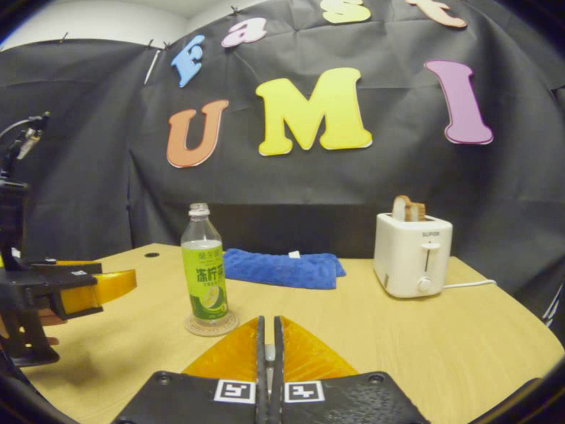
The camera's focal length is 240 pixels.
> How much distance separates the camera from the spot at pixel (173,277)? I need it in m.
About 0.517 m.
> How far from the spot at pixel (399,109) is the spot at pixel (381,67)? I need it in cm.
About 18.8 cm.
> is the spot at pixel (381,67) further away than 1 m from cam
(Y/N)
N.
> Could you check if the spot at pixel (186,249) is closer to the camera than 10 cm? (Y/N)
N.
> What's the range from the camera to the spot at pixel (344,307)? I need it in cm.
About 37.5 cm.
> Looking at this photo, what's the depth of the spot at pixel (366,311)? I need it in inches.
About 13.8 in.
